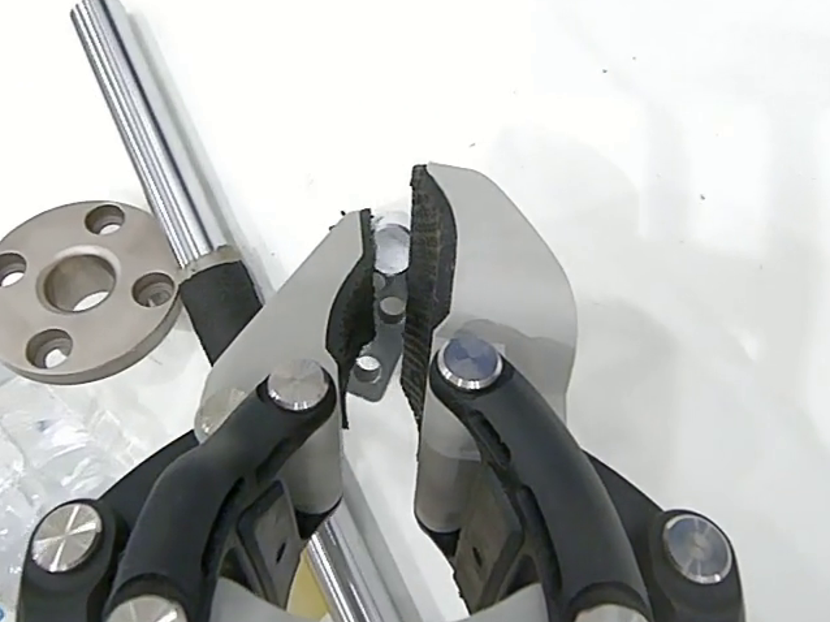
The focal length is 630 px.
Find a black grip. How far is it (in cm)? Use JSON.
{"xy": [219, 299], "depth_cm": 16.3}
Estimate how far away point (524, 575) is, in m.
0.071
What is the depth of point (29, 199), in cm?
22.3
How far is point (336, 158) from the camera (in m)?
0.160
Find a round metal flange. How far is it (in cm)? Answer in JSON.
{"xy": [74, 296], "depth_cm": 17.8}
